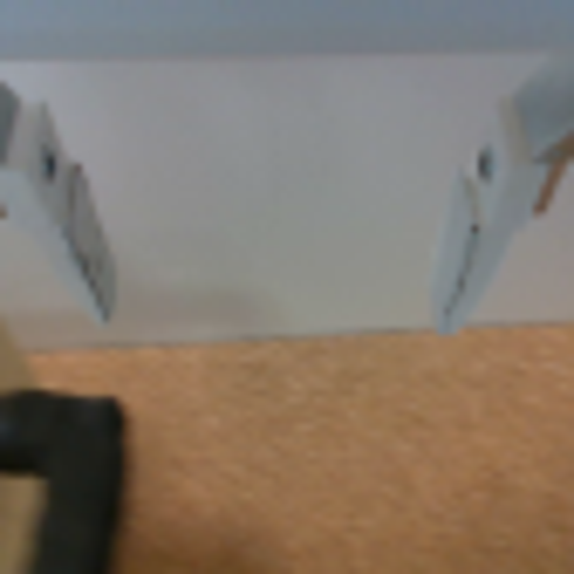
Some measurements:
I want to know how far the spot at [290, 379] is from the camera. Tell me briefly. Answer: It's 18.0 in away.
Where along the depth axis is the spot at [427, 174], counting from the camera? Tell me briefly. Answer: I'd estimate 17.5 in.
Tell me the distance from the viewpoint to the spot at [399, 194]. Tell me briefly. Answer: It's roughly 17.9 in from the lens.
